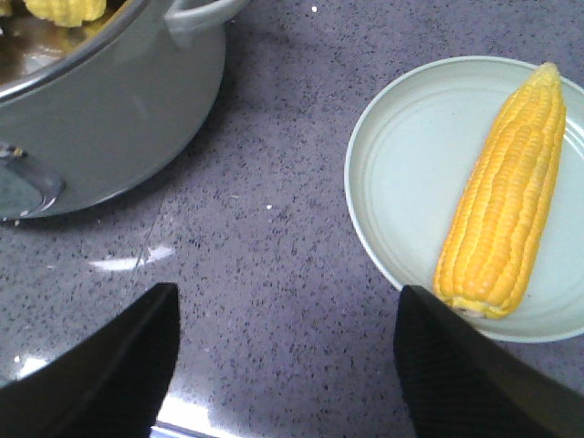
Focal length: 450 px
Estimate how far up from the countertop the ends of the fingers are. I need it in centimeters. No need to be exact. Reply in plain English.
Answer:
The fingertips are 17 cm off the countertop.
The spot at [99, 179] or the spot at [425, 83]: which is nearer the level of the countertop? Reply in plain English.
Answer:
Of the spot at [99, 179] and the spot at [425, 83], the spot at [425, 83] is lower.
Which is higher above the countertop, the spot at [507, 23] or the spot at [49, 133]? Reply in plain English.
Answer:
The one that's higher is the spot at [49, 133].
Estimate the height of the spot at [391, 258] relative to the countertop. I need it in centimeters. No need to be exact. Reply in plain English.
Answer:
Relative to the countertop, the height of the spot at [391, 258] is 2 cm.
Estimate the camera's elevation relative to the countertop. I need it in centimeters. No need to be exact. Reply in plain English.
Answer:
The camera is 29 cm above the countertop.
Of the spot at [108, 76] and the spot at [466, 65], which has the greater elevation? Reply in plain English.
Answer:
Of the spot at [108, 76] and the spot at [466, 65], the spot at [108, 76] is higher.
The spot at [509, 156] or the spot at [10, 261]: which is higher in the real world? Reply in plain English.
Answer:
The one that's higher is the spot at [509, 156].
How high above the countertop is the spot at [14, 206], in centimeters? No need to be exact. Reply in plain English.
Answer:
Relative to the countertop, the height of the spot at [14, 206] is 7 cm.
